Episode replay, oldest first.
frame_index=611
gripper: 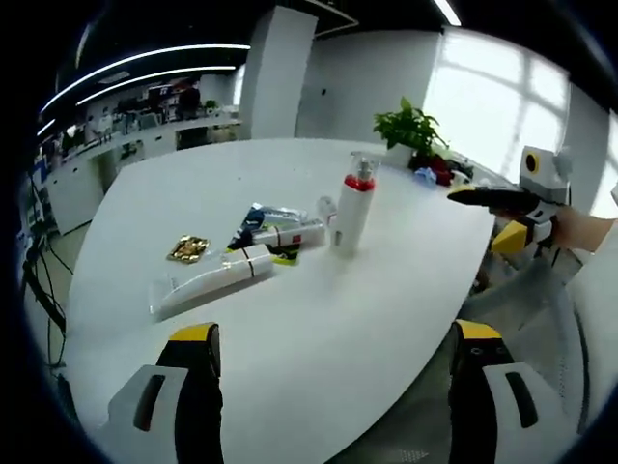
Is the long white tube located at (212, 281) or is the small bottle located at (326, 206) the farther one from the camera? The small bottle
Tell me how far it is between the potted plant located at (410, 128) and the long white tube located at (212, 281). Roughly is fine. 108 centimetres
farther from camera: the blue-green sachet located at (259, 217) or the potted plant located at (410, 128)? The potted plant
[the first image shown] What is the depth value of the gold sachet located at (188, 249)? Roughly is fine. 28 centimetres
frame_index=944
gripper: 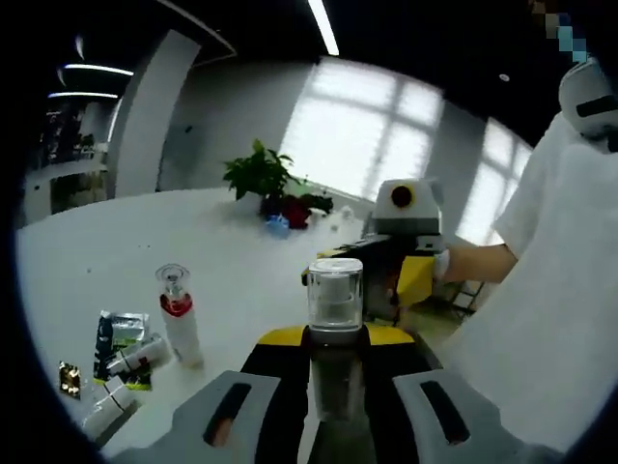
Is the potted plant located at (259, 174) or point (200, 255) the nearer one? Point (200, 255)
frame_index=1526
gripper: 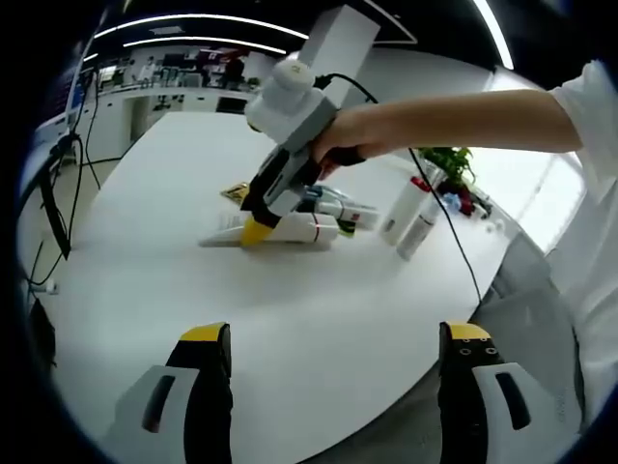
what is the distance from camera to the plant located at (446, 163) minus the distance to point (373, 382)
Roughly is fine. 70 centimetres
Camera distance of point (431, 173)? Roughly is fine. 30 centimetres
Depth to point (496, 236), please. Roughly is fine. 104 centimetres
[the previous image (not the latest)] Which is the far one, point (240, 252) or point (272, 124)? Point (272, 124)
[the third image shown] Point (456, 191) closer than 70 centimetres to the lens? No
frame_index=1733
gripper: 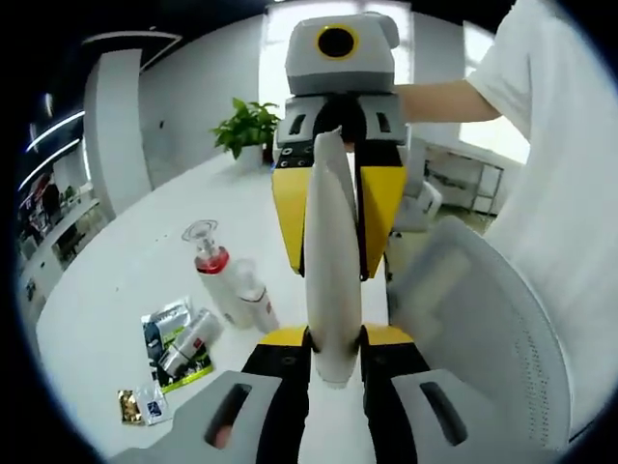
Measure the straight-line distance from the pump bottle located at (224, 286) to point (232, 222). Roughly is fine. 35 centimetres
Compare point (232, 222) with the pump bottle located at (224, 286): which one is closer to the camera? The pump bottle located at (224, 286)
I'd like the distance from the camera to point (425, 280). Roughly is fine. 27 centimetres
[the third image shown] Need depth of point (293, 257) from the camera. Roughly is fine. 26 centimetres
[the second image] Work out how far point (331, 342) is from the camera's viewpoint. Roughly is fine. 10 centimetres
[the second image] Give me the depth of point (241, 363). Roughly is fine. 27 centimetres
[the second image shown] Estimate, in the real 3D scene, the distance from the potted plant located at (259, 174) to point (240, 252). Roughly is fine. 49 centimetres
